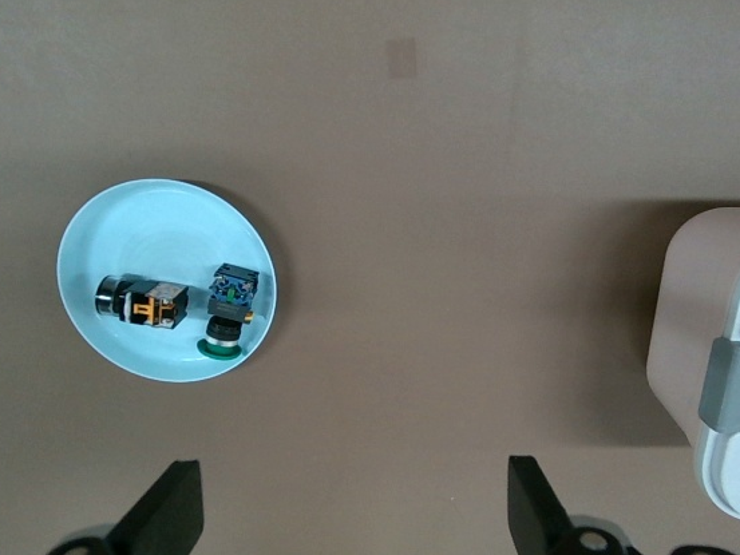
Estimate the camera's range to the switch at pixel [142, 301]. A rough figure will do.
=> 44 cm
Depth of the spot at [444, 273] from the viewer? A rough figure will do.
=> 47 cm
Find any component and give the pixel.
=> [229, 306]
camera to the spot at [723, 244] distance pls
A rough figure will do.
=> 36 cm
